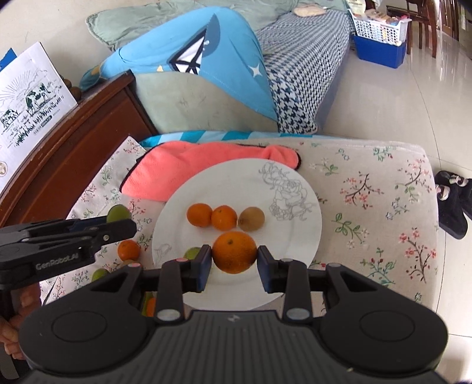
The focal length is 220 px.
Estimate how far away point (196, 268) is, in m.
0.098
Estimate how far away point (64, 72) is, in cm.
50.3
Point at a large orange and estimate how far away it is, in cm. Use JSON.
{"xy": [234, 252], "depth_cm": 13.5}
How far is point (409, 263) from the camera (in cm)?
16.5
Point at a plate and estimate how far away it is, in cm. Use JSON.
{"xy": [242, 180], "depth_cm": 29.7}
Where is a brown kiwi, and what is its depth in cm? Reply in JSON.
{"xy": [251, 219], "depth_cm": 23.1}
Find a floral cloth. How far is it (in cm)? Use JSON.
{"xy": [369, 189], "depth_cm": 23.6}
